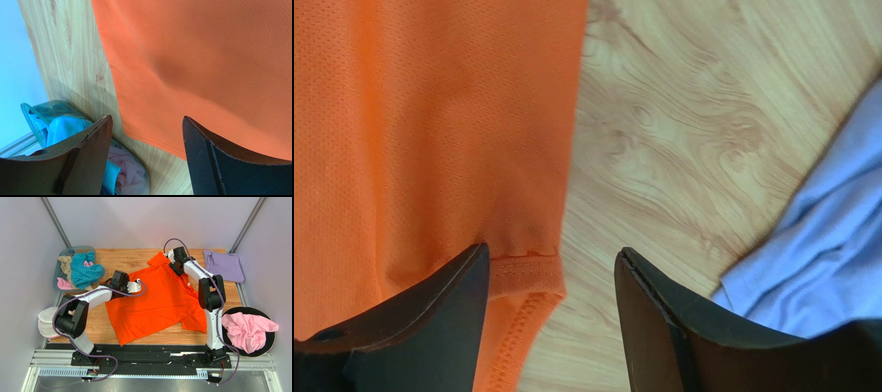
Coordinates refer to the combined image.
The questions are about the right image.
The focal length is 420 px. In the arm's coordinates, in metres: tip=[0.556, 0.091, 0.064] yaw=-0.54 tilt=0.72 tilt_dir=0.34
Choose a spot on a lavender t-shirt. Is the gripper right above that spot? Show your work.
Lavender t-shirt: at (863, 217)
Spot straight below the gripper: (511, 222)
Error right in the image ≈ 0.212 m
Error up in the image ≈ -0.028 m
Image right, in the arm's axes = (cos(yaw), sin(yaw)) = (cos(-0.54), sin(-0.54)) = (0.858, -0.514)
Image up, in the arm's axes = (-sin(yaw), cos(yaw)) = (0.514, 0.858)
Move = error right * image right + error up * image up = 0.212 * (0.858, -0.514) + (-0.028) * (0.514, 0.858) = (0.168, -0.133) m
Target = tip + move = (0.556, 0.091) + (0.168, -0.133) = (0.724, -0.042) m
Length of the move = sqrt(0.168^2 + (-0.133)^2) = 0.214 m
Lined up (within 0.02 m)? 0.214 >= 0.02, so no
